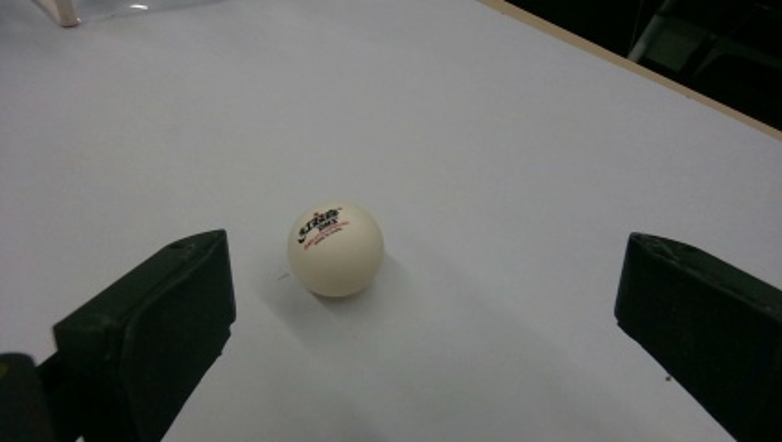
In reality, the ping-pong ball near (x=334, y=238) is 3.6 cm wide.
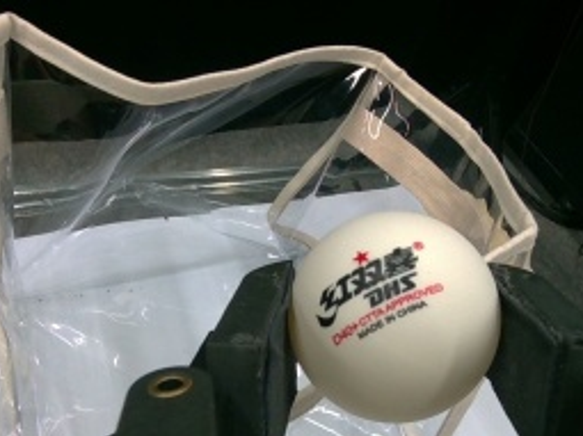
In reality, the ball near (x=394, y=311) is 3.8 cm wide.
